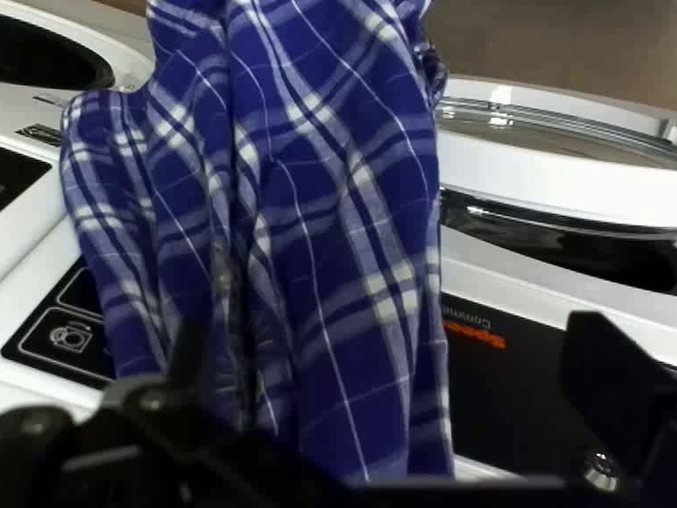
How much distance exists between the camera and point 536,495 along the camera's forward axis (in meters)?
0.098

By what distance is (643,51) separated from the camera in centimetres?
125.5

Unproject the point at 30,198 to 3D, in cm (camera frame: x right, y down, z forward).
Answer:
(-19.7, -3.6, 39.6)

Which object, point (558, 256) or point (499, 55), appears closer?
point (558, 256)

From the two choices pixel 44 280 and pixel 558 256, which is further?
pixel 558 256

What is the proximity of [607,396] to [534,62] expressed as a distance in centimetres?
123.4

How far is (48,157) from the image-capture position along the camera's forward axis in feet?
1.465

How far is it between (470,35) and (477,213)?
0.808 meters

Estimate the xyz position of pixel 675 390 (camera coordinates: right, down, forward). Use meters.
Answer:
(0.065, 0.027, 0.134)

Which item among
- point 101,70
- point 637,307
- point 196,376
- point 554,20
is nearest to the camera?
point 196,376

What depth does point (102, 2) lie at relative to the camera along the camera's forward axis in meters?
1.170

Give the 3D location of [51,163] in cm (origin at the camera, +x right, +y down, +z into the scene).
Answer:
(-20.5, -6.5, 44.6)

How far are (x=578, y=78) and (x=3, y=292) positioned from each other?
1.198 m

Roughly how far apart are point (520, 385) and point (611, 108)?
0.576 metres

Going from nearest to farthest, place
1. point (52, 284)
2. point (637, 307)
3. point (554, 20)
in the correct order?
point (52, 284)
point (637, 307)
point (554, 20)

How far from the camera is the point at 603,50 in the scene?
1.260 metres

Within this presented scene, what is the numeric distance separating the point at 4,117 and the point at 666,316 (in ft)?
1.718

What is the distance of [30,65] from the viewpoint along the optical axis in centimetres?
89.0

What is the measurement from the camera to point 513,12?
48.85 inches

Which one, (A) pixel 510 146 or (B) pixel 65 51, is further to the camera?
(B) pixel 65 51

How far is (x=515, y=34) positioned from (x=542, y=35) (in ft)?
0.154

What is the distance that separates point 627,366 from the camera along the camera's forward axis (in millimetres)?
140

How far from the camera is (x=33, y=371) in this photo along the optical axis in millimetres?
278
